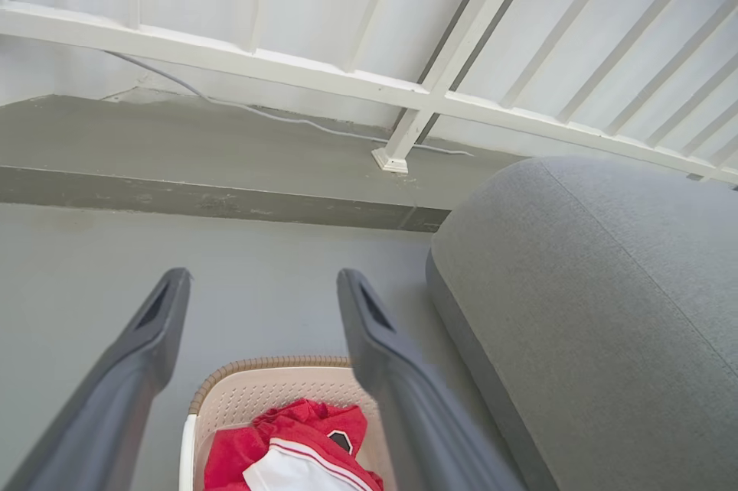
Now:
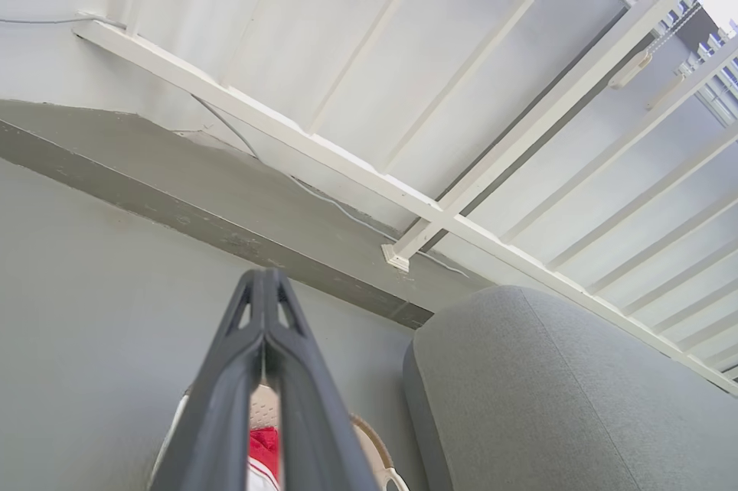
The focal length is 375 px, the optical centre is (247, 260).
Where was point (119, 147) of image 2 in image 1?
[45, 141]
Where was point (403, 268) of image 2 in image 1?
[402, 170]
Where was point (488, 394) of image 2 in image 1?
[529, 293]
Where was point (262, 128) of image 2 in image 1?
[195, 63]
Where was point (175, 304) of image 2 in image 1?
hidden
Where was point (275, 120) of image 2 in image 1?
[207, 48]
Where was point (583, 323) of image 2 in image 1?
[621, 182]
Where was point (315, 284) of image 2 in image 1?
[311, 219]
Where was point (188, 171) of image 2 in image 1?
[133, 141]
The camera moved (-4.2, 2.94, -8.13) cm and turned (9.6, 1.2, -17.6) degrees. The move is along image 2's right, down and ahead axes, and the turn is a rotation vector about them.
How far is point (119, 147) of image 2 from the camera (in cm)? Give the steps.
Same point in image 1: (45, 141)
Lens distortion: small
Without the rotation = (45, 141) rotated by (-9.6, -1.2, 17.6) degrees = (80, 152)
Shift in x = 80 - 119 = -39 px
Pixels from centre = 80 - 247 = -167 px
Depth = (focal length · move right - pixels from centre · move ahead) / shift = (375 · (-4.2) - (-167) · (-8.13)) / (-39) = (-1575 - 1357.71) / (-39) = -2932.71 / (-39) = 75.2 cm
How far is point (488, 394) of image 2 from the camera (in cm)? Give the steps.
Same point in image 1: (529, 293)
Lens distortion: small
Without the rotation = (529, 293) rotated by (-9.6, -1.2, 17.6) degrees = (497, 443)
Shift in y = 443 - 394 = 49 px
Pixels from centre = 443 - 260 = 183 px
Depth = (focal length · move down - pixels from centre · move ahead) / shift = (375 · 2.94 - 183 · (-8.13)) / 49 = (1102.5 - (-1487.79)) / 49 = 2590.29 / 49 = 52.9 cm
